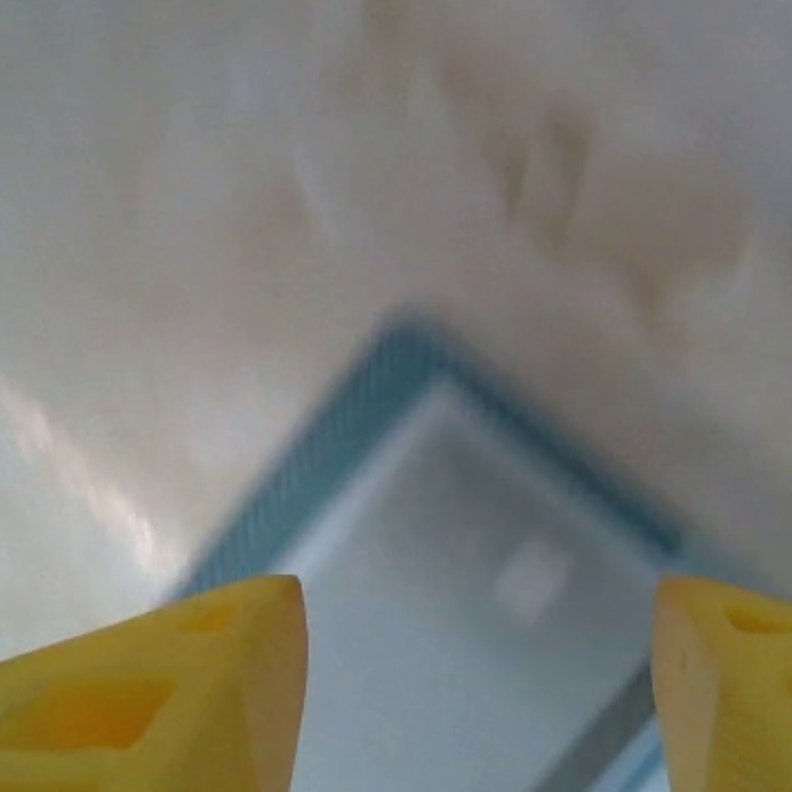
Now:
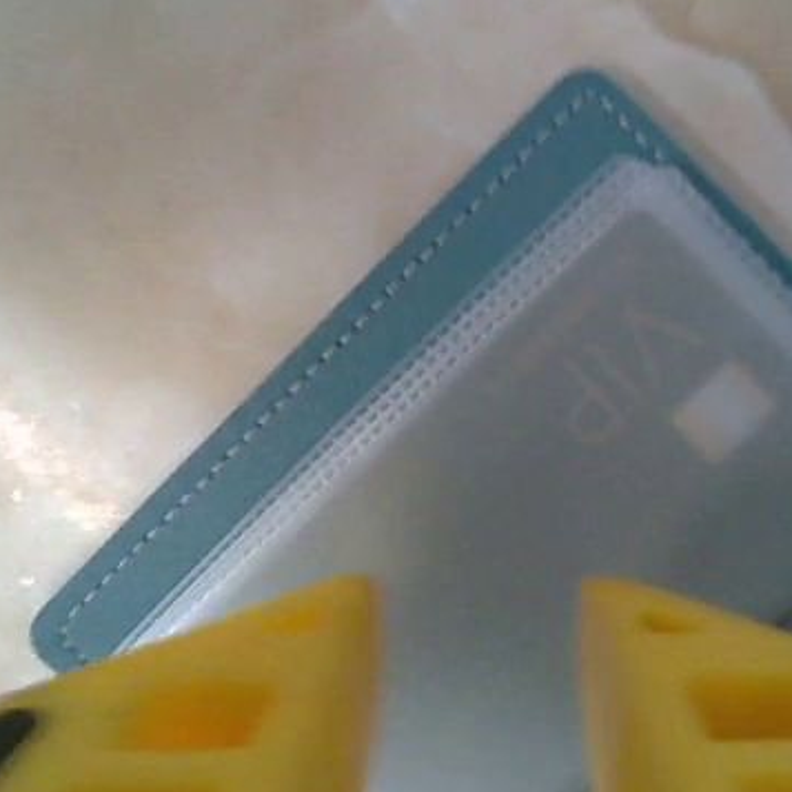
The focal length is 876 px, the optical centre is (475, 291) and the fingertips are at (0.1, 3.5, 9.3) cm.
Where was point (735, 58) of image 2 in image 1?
[601, 270]
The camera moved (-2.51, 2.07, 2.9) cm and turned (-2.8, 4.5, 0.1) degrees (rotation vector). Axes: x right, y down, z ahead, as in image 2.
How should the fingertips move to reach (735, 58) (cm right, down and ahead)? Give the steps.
Match in image 1: (601, 270)
Lens distortion: small
With the camera's turn undone = (601, 270) rotated by (2.8, -4.5, -0.1) degrees = (532, 227)
Parallax in x = 532 - 735 = -203 px
Pixels from centre = 532 - 475 = 57 px
Depth = (focal length * move right - pixels from centre * move ahead) / parallax = (876 * (-2.51) - 57 * 2.9) / (-203) = (-2198.76 - 165.3) / (-203) = -2364.06 / (-203) = 11.6 cm
Right of the camera = (x - centre x) * depth / focal length = (735 - 475) * 11.6 / 876 = 3.4 cm
Down from the camera = (y - centre y) * depth / focal length = (58 - 291) * 11.6 / 876 = -3.1 cm
Offset = (right, down, depth) - fingertips = (3.4, -3.1, 11.6) - (0.1, 3.5, 9.3) = (3.3, -6.6, 2.3) cm
Between the fingers? no
